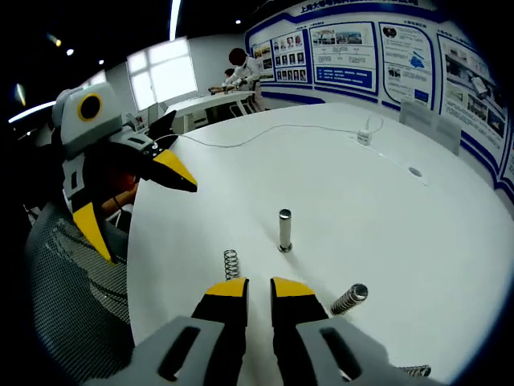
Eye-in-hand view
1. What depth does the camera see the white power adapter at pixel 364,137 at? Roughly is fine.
around 37 cm
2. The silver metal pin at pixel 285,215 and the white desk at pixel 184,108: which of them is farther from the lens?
the white desk
